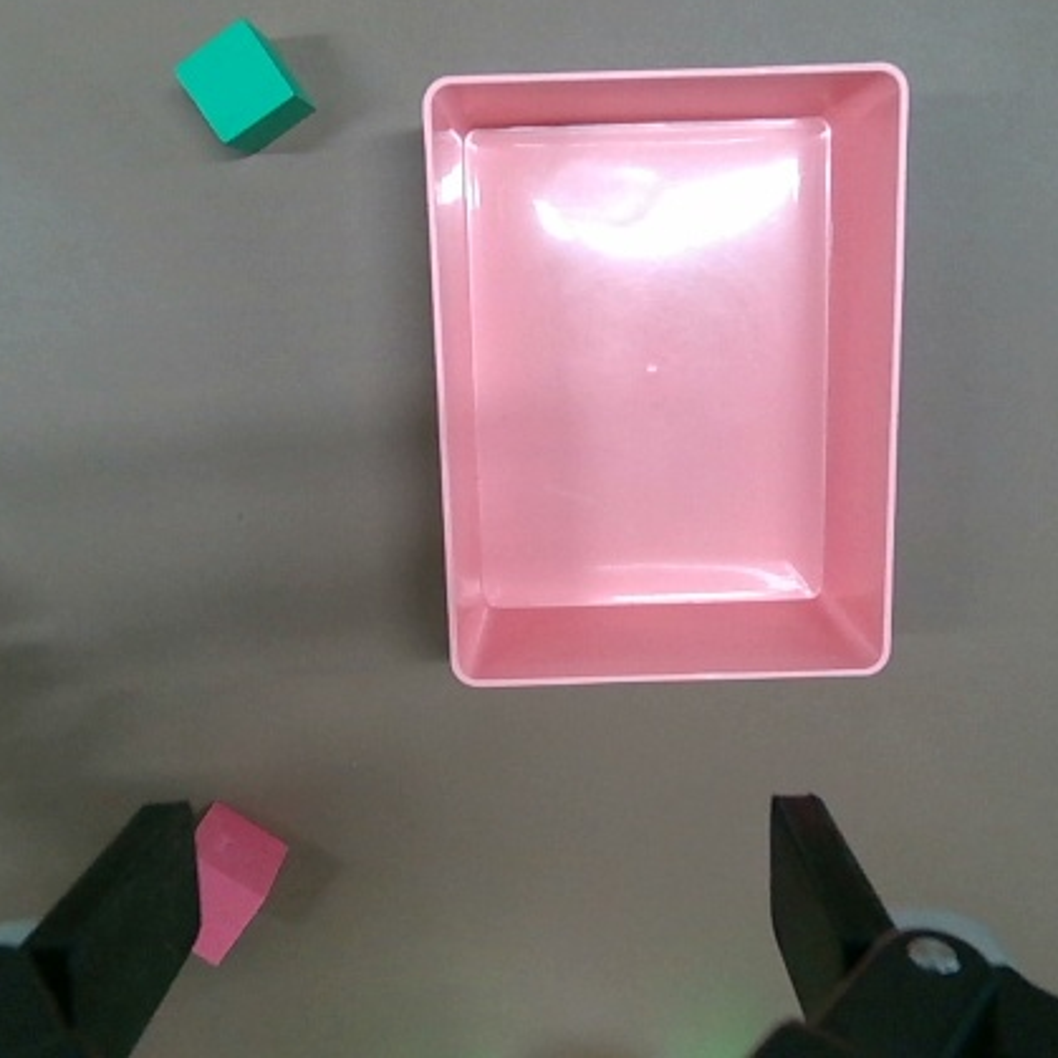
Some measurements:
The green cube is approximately 5.2 centimeters in width.
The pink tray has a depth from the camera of 59.4 centimeters.
